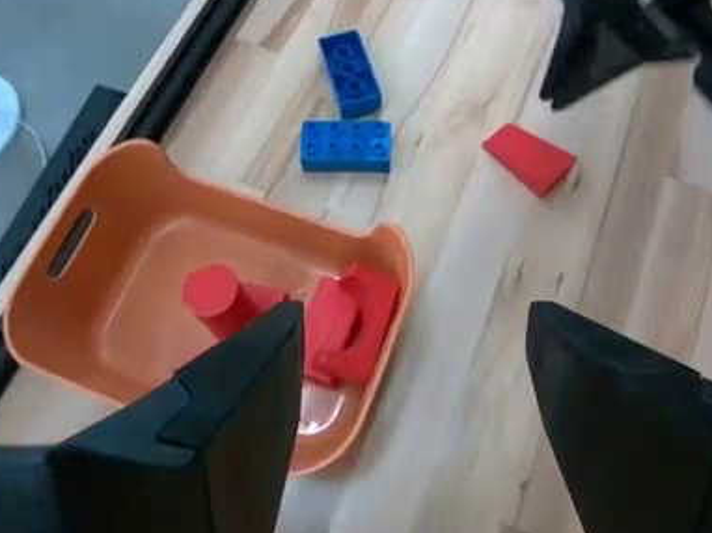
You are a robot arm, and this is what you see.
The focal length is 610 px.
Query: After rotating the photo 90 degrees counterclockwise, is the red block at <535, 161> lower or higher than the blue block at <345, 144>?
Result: higher
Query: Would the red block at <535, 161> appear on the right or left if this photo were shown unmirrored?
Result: right
